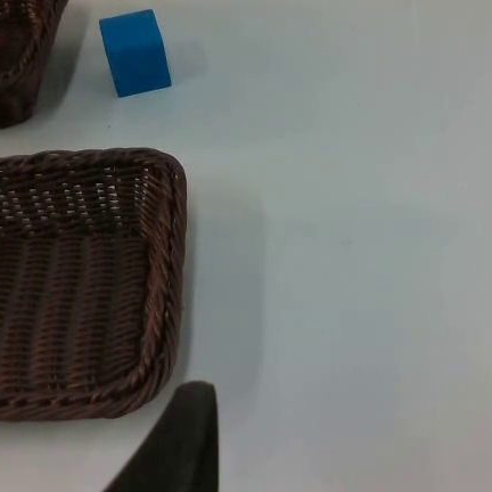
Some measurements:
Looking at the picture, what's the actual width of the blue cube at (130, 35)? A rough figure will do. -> roughly 5 centimeters
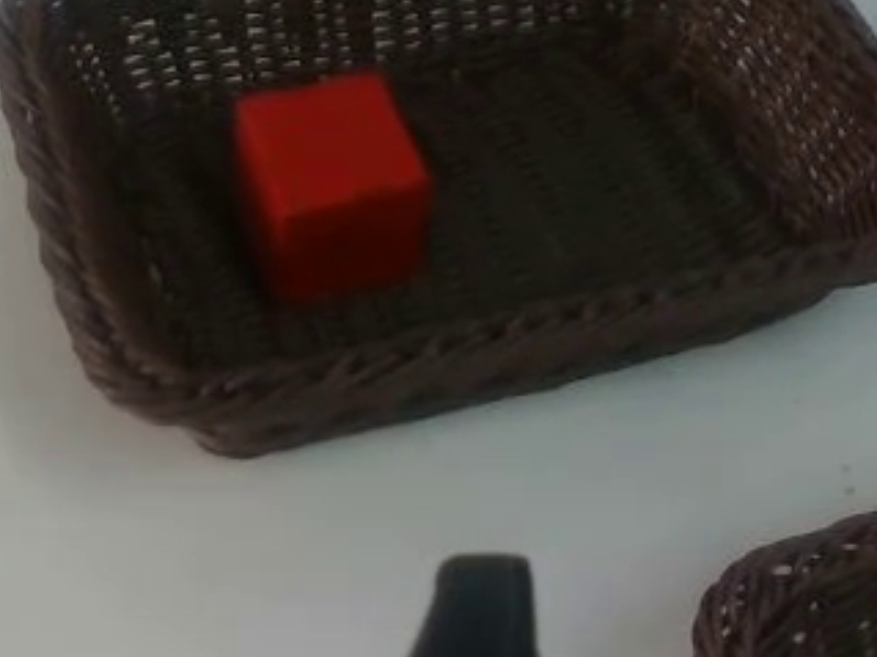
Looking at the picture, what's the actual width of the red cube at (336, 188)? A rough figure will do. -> roughly 6 centimeters
